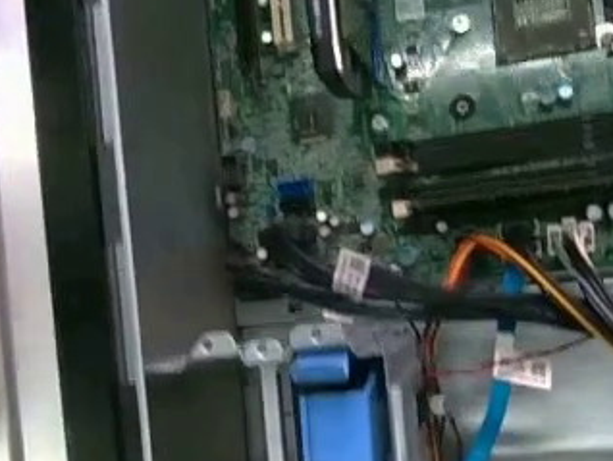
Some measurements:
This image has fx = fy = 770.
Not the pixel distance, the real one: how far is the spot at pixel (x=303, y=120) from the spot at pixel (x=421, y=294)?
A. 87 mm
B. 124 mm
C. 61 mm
B.
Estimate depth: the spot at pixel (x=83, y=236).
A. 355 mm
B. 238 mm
B.
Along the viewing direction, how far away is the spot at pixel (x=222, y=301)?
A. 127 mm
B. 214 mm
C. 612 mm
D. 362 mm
D.
